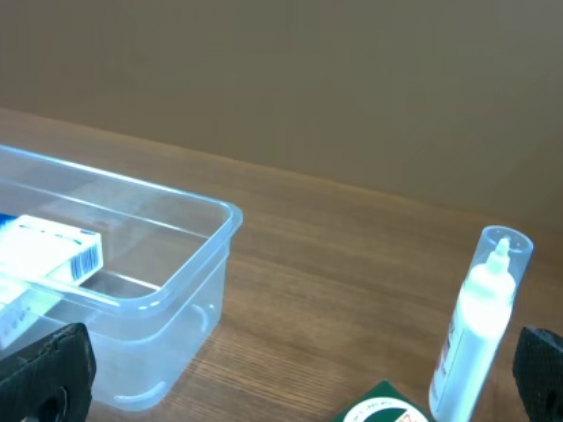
1. How far must you still advance to be level with the container at (147, 304)?
Options: 11.2 centimetres | 6.2 centimetres
11.2 centimetres
2. The container at (147, 304) is on the left or the right of the end effector?
Options: left | right
left
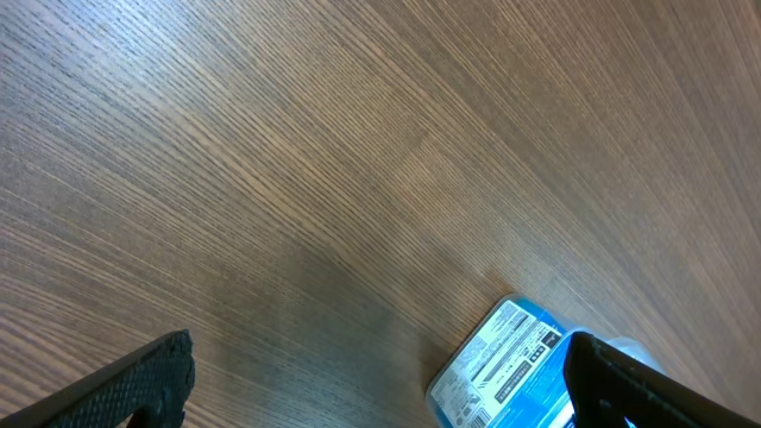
3. How far must you still advance to be level with the container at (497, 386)?
Options: 11.4 centimetres | 6.0 centimetres
11.4 centimetres
4. The container is on the left or the right of the end effector?
Options: right | left
right
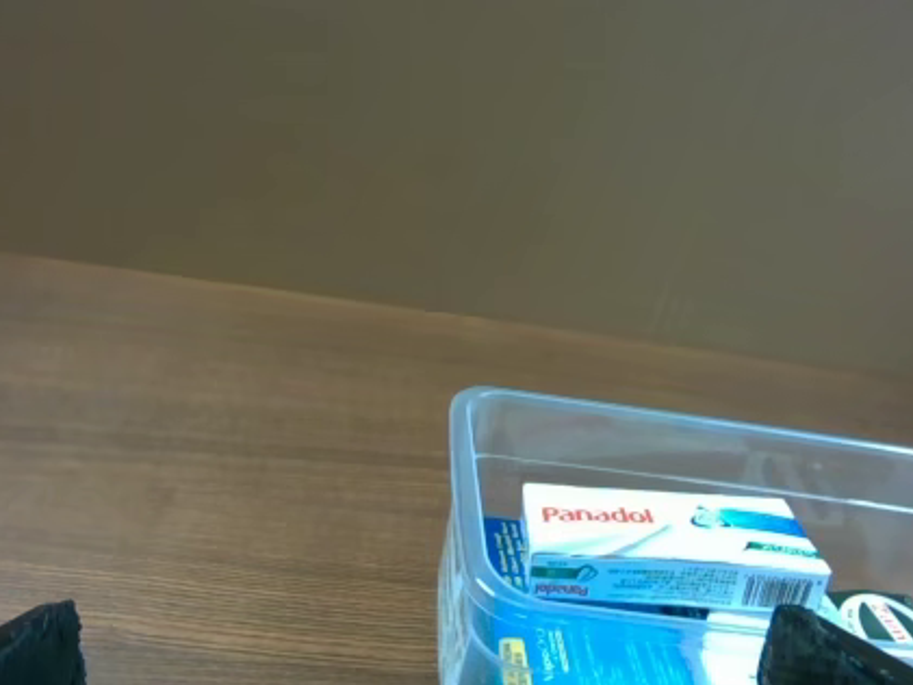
5. How far must you still advance to be level with the container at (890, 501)?
Options: 21.3 centimetres | 36.6 centimetres
21.3 centimetres
6. The container is on the left or the right of the end effector?
Options: left | right
right
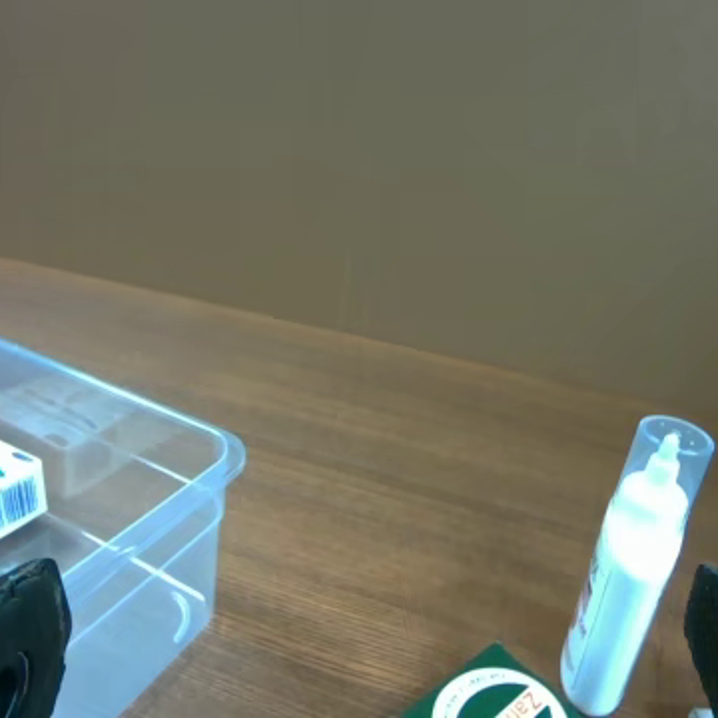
7. How far must you still advance to be level with the container at (142, 465)?
Options: 52.6 centimetres | 34.1 centimetres | 81.4 centimetres | 22.0 centimetres
22.0 centimetres
8. The container at (142, 465) is on the left or the right of the end effector?
Options: left | right
left
